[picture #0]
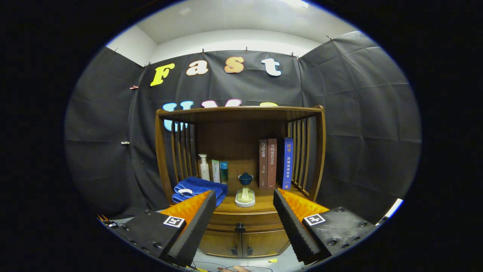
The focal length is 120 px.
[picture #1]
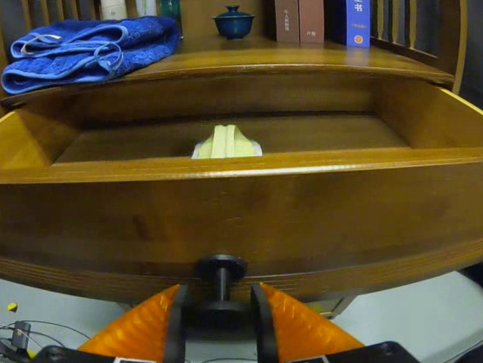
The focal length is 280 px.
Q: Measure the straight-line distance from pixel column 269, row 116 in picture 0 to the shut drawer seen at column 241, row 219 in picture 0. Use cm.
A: 45.5 cm.
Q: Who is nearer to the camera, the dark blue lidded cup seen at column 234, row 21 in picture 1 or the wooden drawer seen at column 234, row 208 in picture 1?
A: The wooden drawer.
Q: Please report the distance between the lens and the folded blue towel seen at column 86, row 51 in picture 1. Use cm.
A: 21.6 cm.
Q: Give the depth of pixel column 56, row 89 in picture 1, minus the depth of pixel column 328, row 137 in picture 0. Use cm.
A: -59.3 cm.
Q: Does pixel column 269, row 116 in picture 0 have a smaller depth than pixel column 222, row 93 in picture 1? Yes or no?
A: No.
